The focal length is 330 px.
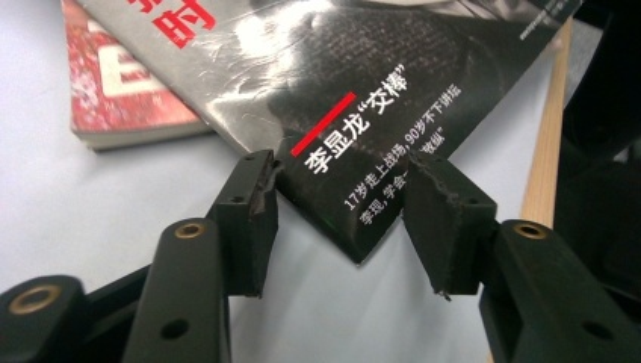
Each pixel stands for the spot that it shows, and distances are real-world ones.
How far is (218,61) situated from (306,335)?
8.7 cm

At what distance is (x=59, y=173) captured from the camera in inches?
4.15

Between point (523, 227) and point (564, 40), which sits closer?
point (523, 227)

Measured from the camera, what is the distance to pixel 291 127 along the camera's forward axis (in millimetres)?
101

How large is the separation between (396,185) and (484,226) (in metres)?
0.03

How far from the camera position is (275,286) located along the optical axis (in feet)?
0.32

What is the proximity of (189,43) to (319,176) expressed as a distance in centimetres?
6.0

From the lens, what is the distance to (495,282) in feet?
0.23

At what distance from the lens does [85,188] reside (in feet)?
0.34

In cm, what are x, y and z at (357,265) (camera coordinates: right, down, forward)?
(1.2, 2.7, 10.4)

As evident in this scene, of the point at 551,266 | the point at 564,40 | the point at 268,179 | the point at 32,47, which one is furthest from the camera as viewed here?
the point at 564,40

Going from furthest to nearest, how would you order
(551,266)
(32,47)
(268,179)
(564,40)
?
(564,40), (32,47), (268,179), (551,266)

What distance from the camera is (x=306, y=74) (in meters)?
0.10

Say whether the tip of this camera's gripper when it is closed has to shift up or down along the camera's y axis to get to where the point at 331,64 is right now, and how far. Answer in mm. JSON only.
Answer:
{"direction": "up", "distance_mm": 33}

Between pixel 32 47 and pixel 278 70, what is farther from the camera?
pixel 32 47

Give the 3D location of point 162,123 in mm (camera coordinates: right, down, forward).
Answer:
(-51, -19, 105)

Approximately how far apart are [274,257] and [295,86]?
5.4cm

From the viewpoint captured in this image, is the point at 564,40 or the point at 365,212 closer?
the point at 365,212

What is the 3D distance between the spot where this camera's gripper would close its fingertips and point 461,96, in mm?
50

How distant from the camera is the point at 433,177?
8.3 centimetres

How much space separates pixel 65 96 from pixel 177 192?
6.0cm

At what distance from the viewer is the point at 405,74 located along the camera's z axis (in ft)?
0.36

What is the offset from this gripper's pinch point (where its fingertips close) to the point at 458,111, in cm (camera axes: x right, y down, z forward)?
(4.2, -1.9, 0.2)

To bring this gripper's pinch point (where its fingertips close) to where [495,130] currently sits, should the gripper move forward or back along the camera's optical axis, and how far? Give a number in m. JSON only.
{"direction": "forward", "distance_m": 0.033}

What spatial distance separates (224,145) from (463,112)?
8.3 centimetres

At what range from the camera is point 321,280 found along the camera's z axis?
10.1cm

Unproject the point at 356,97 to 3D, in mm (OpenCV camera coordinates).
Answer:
(11, -27, 105)
